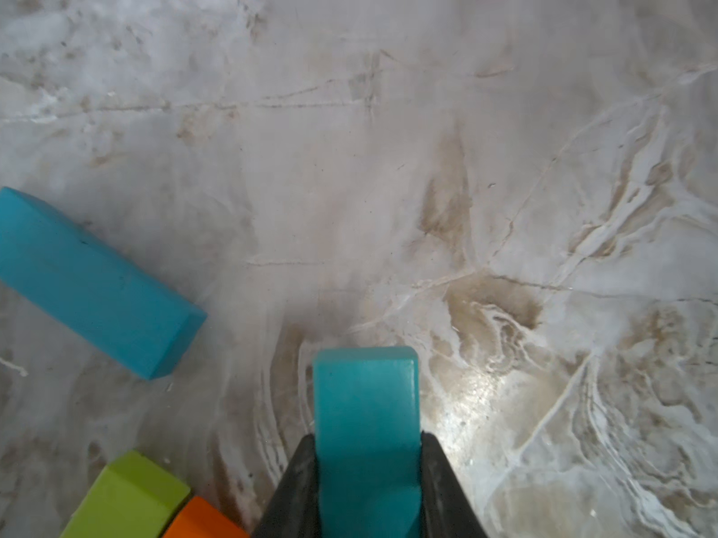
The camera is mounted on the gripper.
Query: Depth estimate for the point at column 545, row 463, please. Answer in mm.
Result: 127
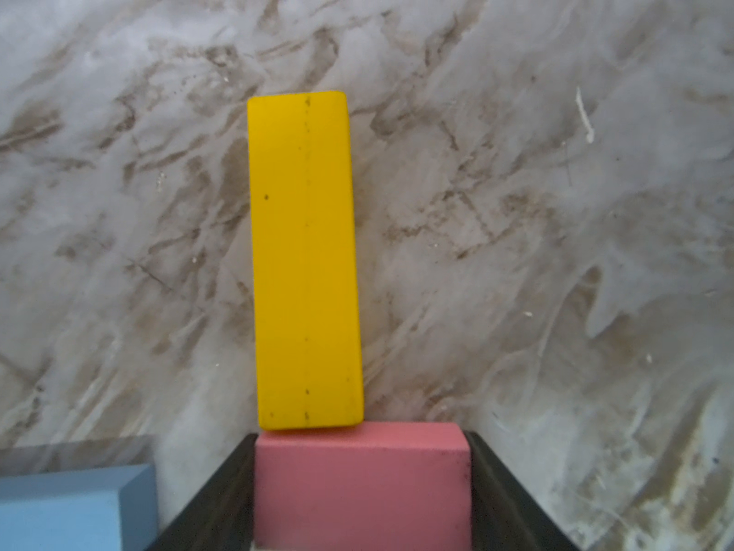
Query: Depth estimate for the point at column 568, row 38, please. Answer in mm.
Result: 105
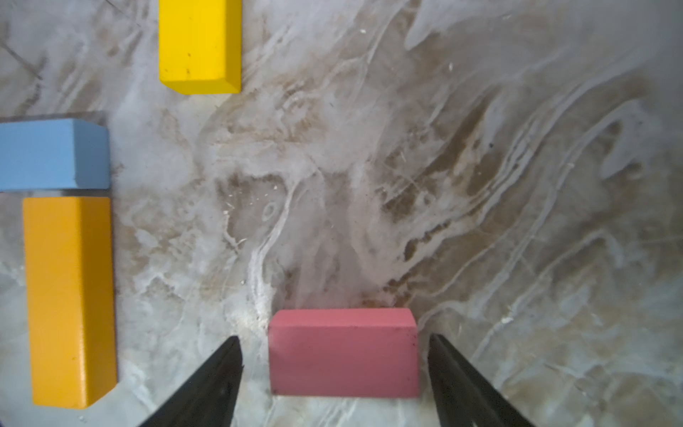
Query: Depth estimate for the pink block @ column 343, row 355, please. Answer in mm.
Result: 94
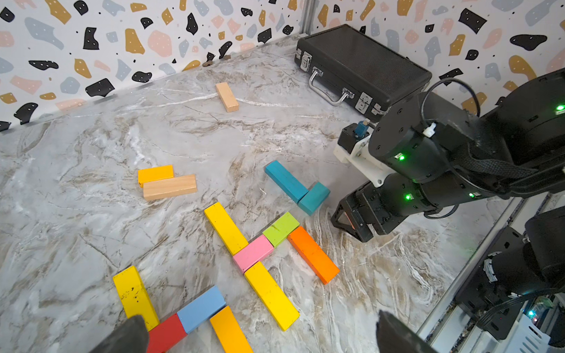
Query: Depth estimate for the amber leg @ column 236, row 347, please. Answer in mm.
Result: 273
